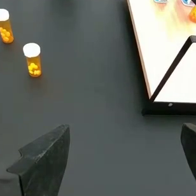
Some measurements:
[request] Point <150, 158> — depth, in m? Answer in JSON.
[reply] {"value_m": 0.334}
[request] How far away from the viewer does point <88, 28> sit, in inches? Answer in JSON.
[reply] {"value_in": 18.8}
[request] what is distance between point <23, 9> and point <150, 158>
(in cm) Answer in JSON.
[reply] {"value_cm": 42.5}
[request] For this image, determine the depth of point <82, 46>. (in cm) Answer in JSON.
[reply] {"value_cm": 44.6}
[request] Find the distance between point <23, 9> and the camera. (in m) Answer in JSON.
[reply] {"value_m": 0.479}
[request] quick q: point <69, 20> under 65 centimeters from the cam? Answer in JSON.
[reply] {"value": true}
